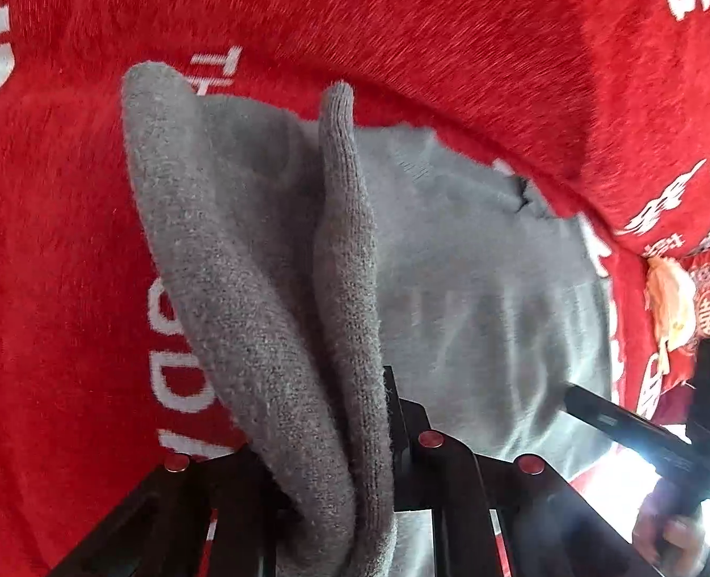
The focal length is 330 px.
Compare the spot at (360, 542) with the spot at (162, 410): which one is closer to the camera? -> The spot at (360, 542)
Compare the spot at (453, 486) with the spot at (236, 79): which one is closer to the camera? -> The spot at (453, 486)
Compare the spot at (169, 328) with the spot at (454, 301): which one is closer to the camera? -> The spot at (169, 328)
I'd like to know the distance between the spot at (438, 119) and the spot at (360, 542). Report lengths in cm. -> 27.7 cm
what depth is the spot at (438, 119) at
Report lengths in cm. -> 23.8 cm
